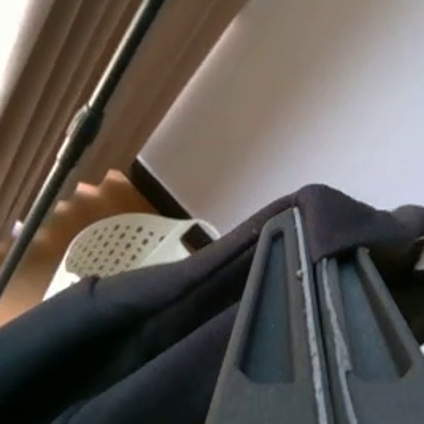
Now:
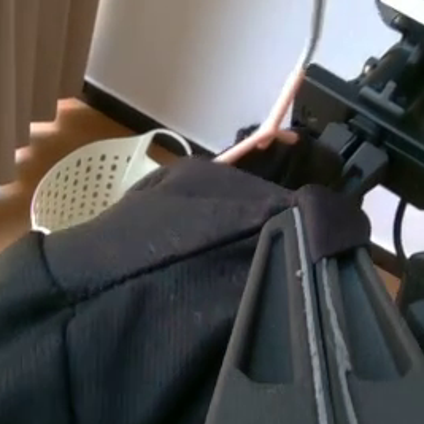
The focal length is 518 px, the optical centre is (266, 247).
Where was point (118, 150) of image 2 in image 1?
[155, 227]
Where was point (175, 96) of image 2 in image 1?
[217, 194]
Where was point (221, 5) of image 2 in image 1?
[284, 133]
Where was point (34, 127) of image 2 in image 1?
[80, 186]
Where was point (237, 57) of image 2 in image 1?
[283, 181]
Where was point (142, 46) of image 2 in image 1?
[200, 146]
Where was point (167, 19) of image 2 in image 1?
[232, 131]
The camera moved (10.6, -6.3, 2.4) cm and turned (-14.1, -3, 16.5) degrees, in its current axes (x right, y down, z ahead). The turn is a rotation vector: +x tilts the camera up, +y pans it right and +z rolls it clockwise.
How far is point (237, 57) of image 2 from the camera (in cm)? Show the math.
In image 1: (283, 181)
Lens distortion: small
Corrected for the turn = (283, 181) rotated by (14.1, 3, -16.5) degrees = (272, 40)
Parallax in x = 272 - 237 = 35 px
Pixels from centre = 272 - 266 = 6 px
Depth = (focal length × move right - pixels from centre × move ahead) / parallax = (518 × 10.6 - 6 × 2.4) / 35 = (5490.8 - 14.4) / 35 = 5476.4 / 35 = 156.5 cm
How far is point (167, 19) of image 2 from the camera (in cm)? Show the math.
In image 1: (232, 131)
Lens distortion: small
Corrected for the turn = (232, 131) rotated by (14.1, 3, -16.5) degrees = (204, 1)
Parallax in x = 204 - 167 = 37 px
Pixels from centre = 204 - 266 = -62 px
Depth = (focal length × move right - pixels from centre × move ahead) / parallax = (518 × 10.6 - (-62) × 2.4) / 37 = (5490.8 - (-148.8)) / 37 = 5639.6 / 37 = 152.4 cm
